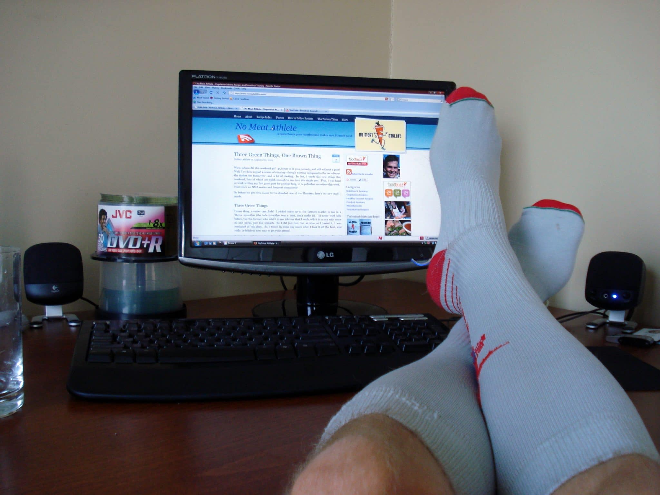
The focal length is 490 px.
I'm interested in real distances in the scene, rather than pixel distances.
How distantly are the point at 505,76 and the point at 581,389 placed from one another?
0.84m

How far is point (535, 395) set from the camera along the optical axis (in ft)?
1.29

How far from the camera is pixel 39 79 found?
87 centimetres

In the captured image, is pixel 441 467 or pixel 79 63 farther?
pixel 79 63

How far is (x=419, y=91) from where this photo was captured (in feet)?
2.90

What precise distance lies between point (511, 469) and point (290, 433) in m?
0.18

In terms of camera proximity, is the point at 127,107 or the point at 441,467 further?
the point at 127,107

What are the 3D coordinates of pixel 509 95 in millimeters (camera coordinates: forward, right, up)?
(1038, 381, 322)

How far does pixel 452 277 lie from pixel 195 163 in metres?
0.46

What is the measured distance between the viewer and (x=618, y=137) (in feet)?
2.83

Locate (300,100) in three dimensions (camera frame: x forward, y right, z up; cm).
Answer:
(85, -5, 25)

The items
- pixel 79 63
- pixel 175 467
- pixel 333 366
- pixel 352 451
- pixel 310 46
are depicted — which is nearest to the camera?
pixel 352 451

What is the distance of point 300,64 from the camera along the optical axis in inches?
46.1

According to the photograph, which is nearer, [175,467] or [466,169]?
[175,467]

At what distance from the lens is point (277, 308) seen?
908mm

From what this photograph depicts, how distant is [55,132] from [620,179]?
3.34 feet

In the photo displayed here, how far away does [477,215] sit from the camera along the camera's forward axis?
2.36ft

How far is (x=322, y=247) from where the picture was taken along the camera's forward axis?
0.86 m

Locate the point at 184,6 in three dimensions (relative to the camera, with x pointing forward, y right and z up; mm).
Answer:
(1005, -299, 494)

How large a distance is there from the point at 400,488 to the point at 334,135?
0.67 meters

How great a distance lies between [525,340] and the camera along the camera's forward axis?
1.48ft

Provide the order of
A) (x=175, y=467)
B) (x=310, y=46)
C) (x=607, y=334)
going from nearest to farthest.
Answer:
(x=175, y=467), (x=607, y=334), (x=310, y=46)

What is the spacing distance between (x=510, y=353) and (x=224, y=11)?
94cm
